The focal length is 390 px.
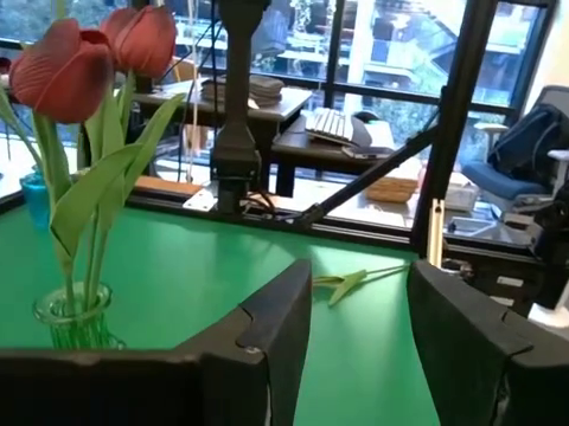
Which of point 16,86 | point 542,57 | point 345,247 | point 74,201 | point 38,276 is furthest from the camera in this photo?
point 542,57

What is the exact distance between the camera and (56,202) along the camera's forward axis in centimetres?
23.0

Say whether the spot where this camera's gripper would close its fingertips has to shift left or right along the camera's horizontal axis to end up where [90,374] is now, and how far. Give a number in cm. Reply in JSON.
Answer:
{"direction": "left", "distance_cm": 3.8}

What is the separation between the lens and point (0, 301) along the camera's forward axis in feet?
1.613

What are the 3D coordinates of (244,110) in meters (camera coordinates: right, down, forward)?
(-0.065, -0.172, 0.657)

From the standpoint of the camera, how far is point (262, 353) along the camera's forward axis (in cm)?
6.1

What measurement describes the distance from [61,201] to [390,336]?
0.396 m

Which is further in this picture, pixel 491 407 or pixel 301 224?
pixel 301 224

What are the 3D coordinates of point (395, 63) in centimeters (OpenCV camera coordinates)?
(93.6, -126.4, 316.8)

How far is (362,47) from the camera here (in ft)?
10.423

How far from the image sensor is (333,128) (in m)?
1.147

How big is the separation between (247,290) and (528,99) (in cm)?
333.9

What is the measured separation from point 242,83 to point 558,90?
2520 mm

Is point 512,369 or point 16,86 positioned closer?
point 512,369

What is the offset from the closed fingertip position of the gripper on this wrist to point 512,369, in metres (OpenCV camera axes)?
(0.014, 0.003, -0.054)

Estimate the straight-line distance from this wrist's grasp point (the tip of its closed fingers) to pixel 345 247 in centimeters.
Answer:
58.2

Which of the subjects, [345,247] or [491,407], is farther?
[345,247]

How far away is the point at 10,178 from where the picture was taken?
119.36 inches

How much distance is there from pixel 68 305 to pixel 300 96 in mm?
1221

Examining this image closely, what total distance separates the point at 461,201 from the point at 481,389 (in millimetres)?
3303

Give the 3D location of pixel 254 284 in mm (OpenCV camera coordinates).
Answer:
(-42, 104, 561)

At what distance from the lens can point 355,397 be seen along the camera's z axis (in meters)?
0.388

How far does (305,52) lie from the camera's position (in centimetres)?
328.0

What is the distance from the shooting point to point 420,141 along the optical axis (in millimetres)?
621

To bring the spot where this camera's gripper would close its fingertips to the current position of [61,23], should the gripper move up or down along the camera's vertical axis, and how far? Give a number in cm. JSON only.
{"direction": "up", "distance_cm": 10.4}

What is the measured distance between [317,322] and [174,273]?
221 mm

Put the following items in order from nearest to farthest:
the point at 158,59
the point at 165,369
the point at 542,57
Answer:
the point at 165,369
the point at 158,59
the point at 542,57
